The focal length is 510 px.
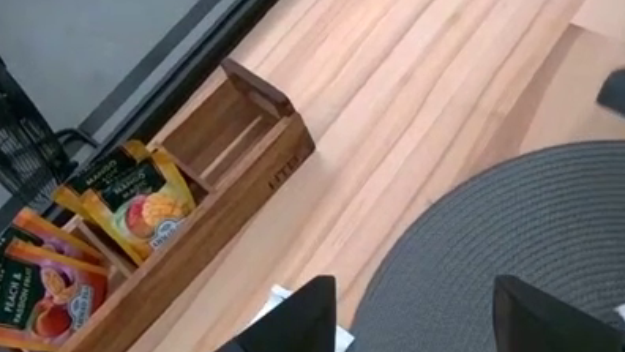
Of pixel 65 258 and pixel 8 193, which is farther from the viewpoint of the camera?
pixel 8 193

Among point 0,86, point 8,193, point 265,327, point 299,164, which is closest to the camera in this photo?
point 265,327

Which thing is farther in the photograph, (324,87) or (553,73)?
(324,87)

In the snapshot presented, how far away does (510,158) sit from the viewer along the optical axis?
359 mm

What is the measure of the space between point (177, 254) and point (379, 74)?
0.705 feet

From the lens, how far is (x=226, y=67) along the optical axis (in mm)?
391

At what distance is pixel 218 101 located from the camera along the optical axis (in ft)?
1.335

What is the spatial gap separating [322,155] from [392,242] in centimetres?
9.3

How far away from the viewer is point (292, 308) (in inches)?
3.44

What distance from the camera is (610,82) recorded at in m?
0.260

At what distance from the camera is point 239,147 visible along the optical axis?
16.47 inches

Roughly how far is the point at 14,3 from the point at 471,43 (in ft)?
6.864

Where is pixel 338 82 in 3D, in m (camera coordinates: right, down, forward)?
(0.023, -0.077, 0.436)

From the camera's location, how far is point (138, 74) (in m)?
1.714

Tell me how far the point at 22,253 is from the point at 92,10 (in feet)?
5.905

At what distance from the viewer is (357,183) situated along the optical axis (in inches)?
15.17

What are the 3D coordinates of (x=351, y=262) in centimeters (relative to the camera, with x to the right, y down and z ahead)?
(2.8, 6.1, 35.6)
